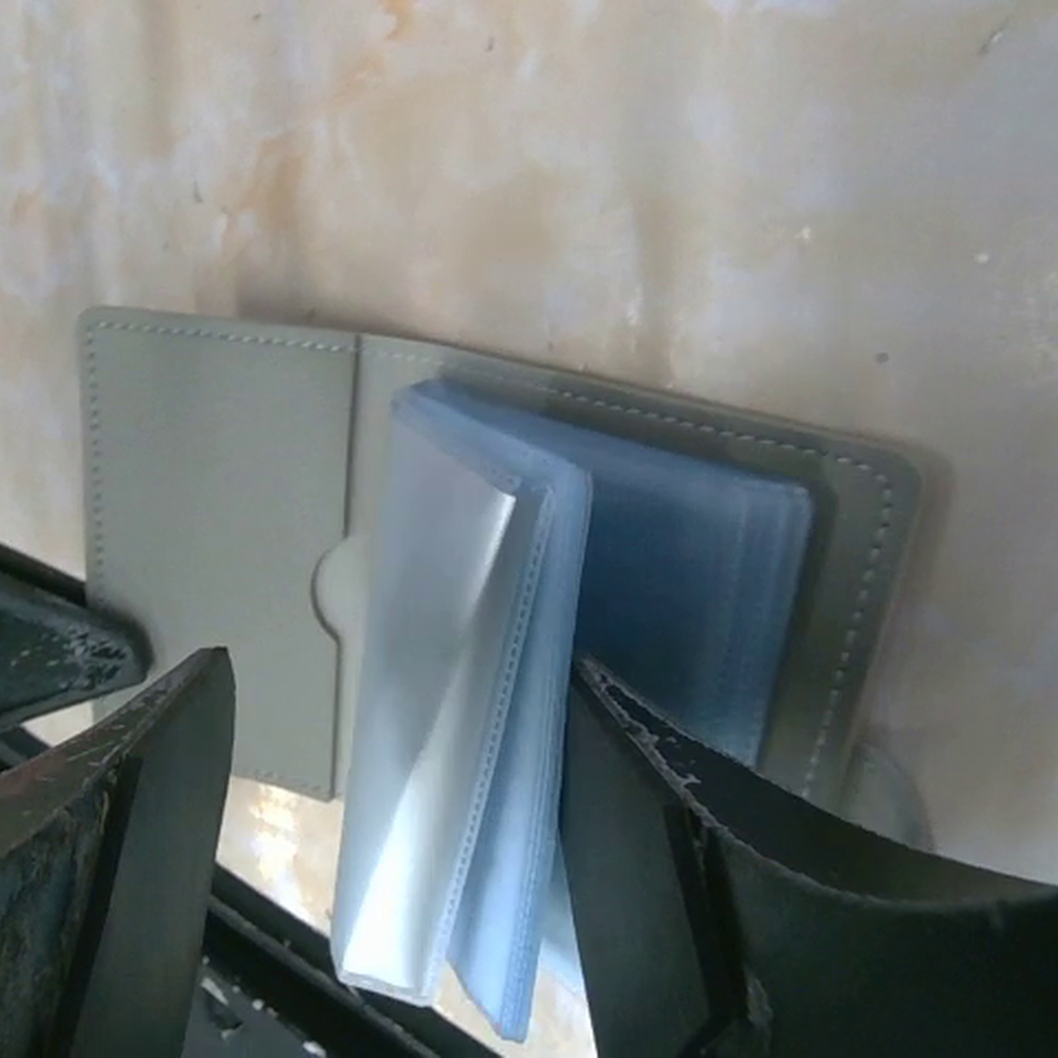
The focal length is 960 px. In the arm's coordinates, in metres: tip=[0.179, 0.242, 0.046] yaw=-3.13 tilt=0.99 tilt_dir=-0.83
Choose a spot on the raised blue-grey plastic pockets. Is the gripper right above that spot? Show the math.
Raised blue-grey plastic pockets: pixel (472, 662)
Spot straight below the gripper: (404, 662)
Offset right in the image ≈ 0.015 m
Offset up in the image ≈ 0.004 m
Image right, in the arm's axes = (cos(yaw), sin(yaw)) = (cos(-3.13), sin(-3.13)) = (-1.000, -0.012)
Image up, in the arm's axes = (-sin(yaw), cos(yaw)) = (0.012, -1.000)
Move = offset right · image right + offset up · image up = 0.015 · (-1.000, -0.012) + 0.004 · (0.012, -1.000) = (-0.015, -0.004) m
Goal = tip + move = (0.179, 0.242) + (-0.015, -0.004) = (0.164, 0.238) m
Distance to move = √((-0.015)² + (-0.004)²) = 0.016 m
Lined up (within 0.02 m)? 0.016 < 0.02, so yes
